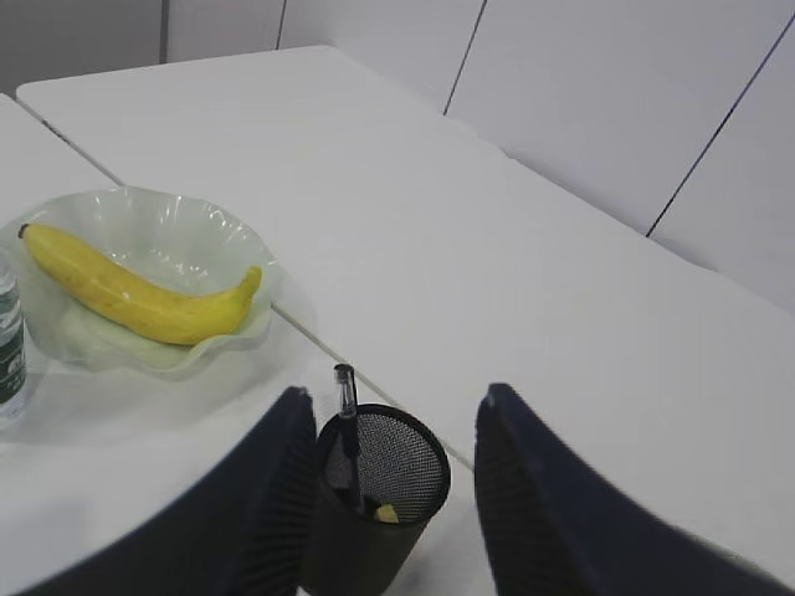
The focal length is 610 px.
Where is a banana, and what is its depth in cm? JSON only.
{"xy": [164, 316], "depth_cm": 49.2}
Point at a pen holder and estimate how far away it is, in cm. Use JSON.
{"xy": [357, 553], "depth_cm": 35.2}
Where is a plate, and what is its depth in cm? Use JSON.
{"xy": [183, 242], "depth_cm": 58.1}
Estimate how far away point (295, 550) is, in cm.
9.7
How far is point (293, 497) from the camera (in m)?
0.094
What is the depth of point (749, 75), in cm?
80.3
